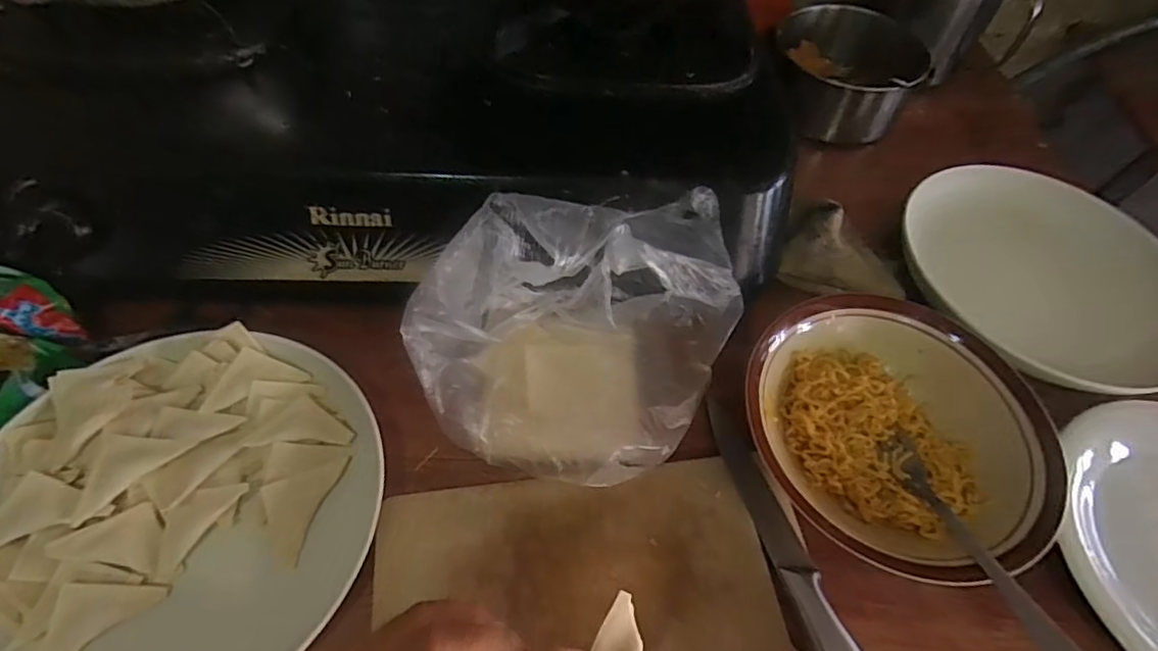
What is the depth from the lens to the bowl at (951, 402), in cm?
34.8
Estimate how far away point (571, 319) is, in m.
0.285
